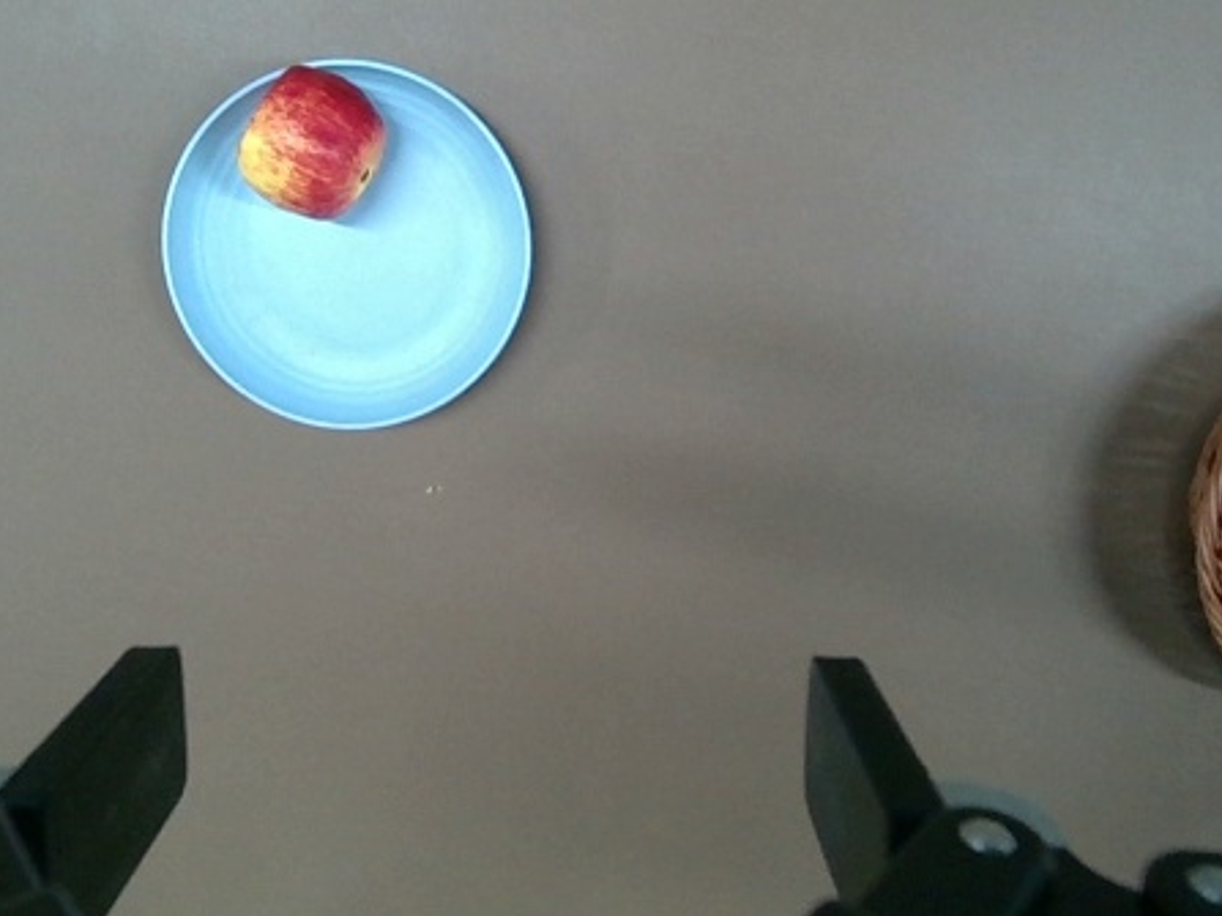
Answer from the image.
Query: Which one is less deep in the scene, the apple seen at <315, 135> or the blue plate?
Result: The apple
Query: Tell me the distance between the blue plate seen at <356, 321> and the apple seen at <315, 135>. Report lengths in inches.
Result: 4.8 in
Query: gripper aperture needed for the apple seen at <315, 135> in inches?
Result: 2.7 in
